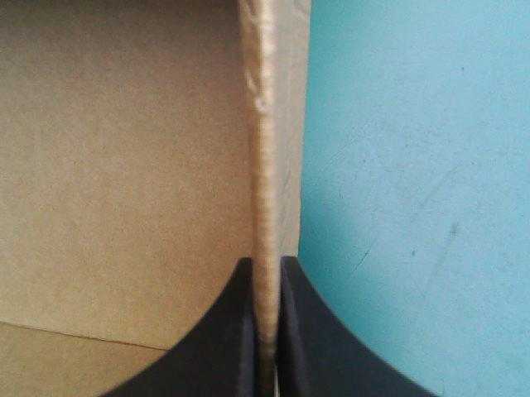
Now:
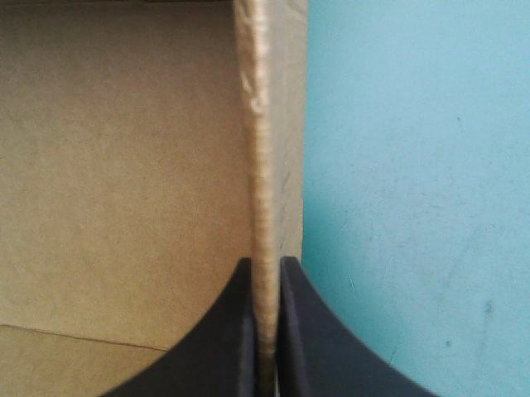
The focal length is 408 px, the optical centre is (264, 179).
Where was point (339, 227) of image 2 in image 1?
[339, 148]
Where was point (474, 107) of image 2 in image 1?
[478, 60]
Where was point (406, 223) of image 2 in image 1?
[397, 152]
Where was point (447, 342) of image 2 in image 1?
[412, 252]
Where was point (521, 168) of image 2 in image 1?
[508, 117]
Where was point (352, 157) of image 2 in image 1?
[361, 91]
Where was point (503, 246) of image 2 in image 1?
[478, 181]
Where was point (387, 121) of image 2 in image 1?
[398, 63]
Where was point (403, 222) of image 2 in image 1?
[395, 151]
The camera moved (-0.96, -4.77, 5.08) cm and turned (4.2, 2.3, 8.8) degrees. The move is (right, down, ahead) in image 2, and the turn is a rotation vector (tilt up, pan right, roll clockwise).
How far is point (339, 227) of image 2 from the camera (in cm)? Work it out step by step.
Match in image 1: (339, 148)
Lens distortion: small
With the camera's turn undone = (339, 148) rotated by (-4.2, -2.3, -8.8) degrees = (319, 168)
Disparity in y = 168 - 227 = -59 px
Pixels from centre = 168 - 179 = -11 px
Depth = (focal length × move down - pixels from centre × move ahead) / disparity = (408 × (-4.77) - (-11) × 5.08) / (-59) = (-1946.16 - (-55.88)) / (-59) = -1890.28 / (-59) = 32.0 cm
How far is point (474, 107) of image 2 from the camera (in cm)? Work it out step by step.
Match in image 1: (478, 60)
Lens distortion: small
With the camera's turn undone = (478, 60) rotated by (-4.2, -2.3, -8.8) degrees = (436, 65)
Disparity in y = 65 - 107 = -42 px
Pixels from centre = 65 - 179 = -114 px
Depth = (focal length × move down - pixels from centre × move ahead) / disparity = (408 × (-4.77) - (-114) × 5.08) / (-42) = (-1946.16 - (-579.12)) / (-42) = -1367.04 / (-42) = 32.5 cm
